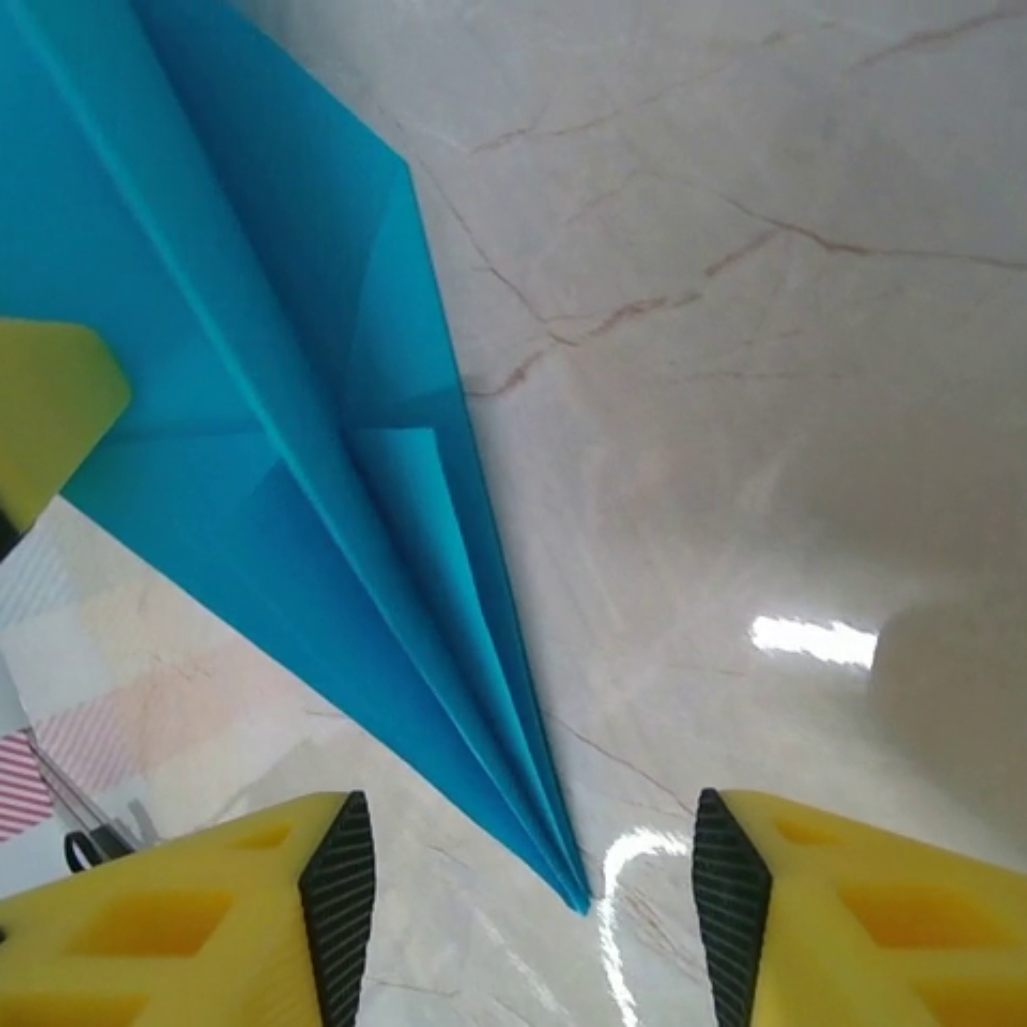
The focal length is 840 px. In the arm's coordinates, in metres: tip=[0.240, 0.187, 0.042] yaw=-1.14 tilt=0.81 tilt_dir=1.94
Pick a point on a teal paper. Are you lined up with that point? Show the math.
Teal paper: pixel (193, 204)
Going straight down, the gripper lands at: (711, 701)
Error right in the picture ≈ -0.100 m
Error up in the picture ≈ 0.061 m
Picture right, in the arm's axes = (cos(yaw), sin(yaw)) = (cos(-1.14), sin(-1.14)) = (0.418, -0.909)
Picture up, in the arm's axes = (-sin(yaw), cos(yaw)) = (0.909, 0.418)
Move = error right · picture right + error up · picture up = -0.100 · (0.418, -0.909) + 0.061 · (0.909, 0.418) = (0.014, 0.116) m
New position = tip + move = (0.240, 0.187) + (0.014, 0.116) = (0.254, 0.303) m
Distance to move = √(0.014² + 0.116²) = 0.117 m
Lined up (within 0.02 m)? 0.117 ≥ 0.02, so no
